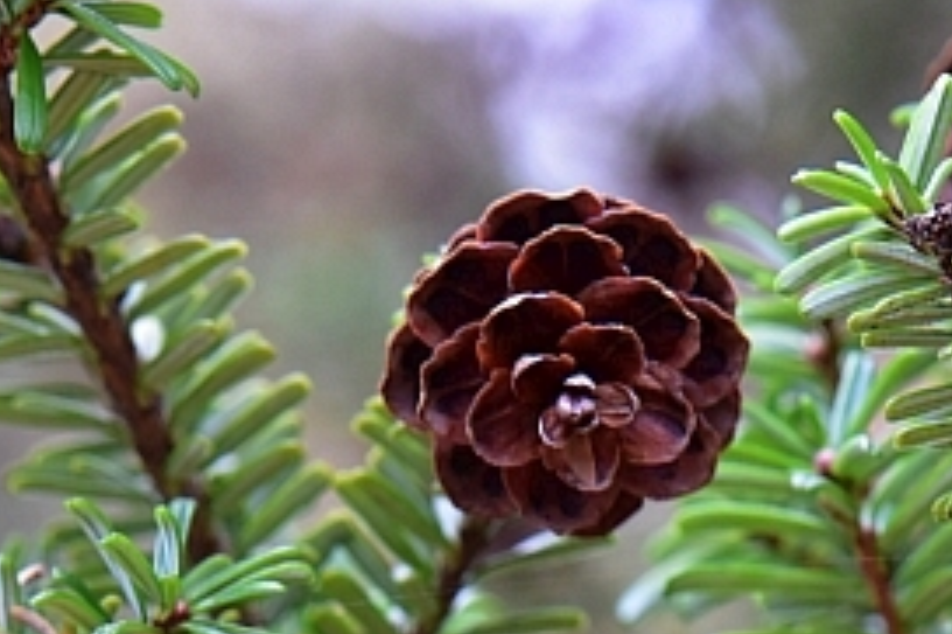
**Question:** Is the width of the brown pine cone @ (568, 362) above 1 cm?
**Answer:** yes

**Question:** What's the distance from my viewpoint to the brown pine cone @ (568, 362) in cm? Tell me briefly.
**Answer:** It's roughly 19.6 cm from the lens.

